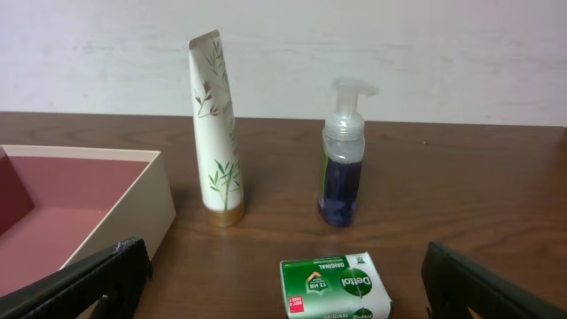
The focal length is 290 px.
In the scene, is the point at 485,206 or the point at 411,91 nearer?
the point at 485,206

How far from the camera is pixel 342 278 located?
25.0 centimetres

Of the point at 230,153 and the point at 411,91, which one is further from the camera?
the point at 411,91

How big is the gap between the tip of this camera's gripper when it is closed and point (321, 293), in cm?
16.7

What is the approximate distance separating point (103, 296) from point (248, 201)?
12.10 inches

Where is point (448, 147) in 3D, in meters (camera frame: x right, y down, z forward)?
(0.302, -0.019, 0.514)

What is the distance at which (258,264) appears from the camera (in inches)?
11.63

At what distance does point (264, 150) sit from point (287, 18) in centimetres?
24.4

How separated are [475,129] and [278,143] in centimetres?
40.2

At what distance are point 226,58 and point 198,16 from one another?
8.6 centimetres

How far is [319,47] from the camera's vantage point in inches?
21.32

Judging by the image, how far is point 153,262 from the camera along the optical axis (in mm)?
296

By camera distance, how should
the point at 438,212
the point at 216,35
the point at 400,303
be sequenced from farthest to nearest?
the point at 438,212 > the point at 216,35 > the point at 400,303

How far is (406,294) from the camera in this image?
0.267 m

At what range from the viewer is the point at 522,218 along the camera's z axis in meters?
0.355

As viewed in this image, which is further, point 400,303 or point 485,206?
point 485,206

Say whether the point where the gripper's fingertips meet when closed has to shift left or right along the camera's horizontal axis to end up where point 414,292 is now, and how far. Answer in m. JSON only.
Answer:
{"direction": "right", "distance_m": 0.126}

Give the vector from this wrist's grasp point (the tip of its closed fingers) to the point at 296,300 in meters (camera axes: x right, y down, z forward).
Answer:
(0.013, 0.082, 0.139)

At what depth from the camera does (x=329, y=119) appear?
1.022 feet

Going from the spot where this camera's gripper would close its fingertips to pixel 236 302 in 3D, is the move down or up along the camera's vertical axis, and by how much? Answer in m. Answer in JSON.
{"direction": "down", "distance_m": 0.096}

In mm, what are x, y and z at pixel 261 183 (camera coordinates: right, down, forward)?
(-27, 37, 417)

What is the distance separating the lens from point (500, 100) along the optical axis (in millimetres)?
570

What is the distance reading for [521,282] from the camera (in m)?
0.278

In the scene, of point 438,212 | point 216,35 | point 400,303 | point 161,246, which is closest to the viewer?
point 400,303

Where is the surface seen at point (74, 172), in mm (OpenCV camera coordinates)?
(-240, 16, 332)

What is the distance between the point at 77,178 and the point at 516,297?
1.314 feet

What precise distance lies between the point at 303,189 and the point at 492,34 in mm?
451
